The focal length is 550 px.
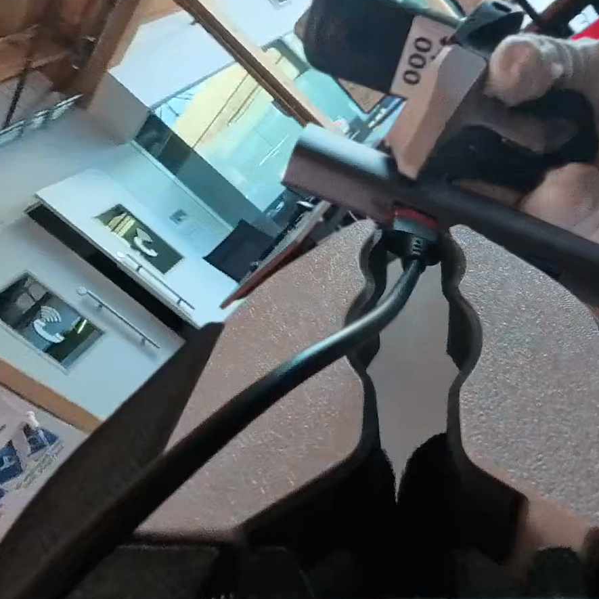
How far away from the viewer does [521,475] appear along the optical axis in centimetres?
6.5

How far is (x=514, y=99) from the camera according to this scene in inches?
6.26

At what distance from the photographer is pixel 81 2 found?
5.310 meters

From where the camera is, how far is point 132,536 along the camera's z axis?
70 mm

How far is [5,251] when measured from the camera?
16.834ft

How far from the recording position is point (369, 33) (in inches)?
10.08

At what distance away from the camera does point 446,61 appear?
0.156m

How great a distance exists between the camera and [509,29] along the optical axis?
179 millimetres
